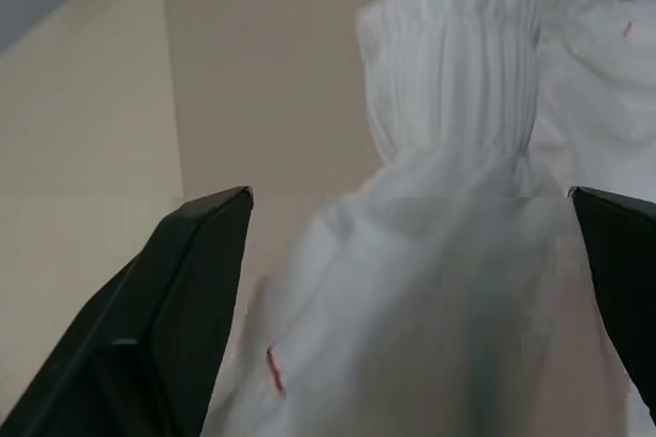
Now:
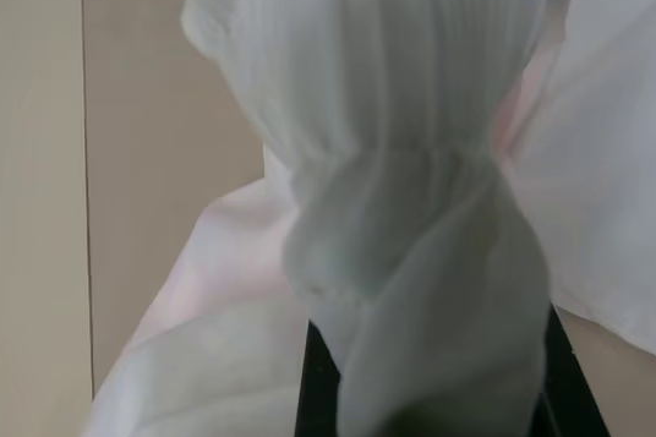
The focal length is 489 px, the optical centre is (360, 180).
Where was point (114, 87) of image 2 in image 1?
hidden
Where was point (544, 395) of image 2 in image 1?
on the gripper
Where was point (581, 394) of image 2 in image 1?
on the gripper
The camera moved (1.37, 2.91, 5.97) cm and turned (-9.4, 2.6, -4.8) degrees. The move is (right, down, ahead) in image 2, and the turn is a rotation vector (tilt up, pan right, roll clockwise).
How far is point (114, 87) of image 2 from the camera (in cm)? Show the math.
Same point in image 1: hidden, so can't triangulate
Depth by eye ≈ 24.8 cm
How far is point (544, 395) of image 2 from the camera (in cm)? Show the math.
Same point in image 1: it moves with the camera, so can't triangulate
Depth by eye ≈ 6.7 cm
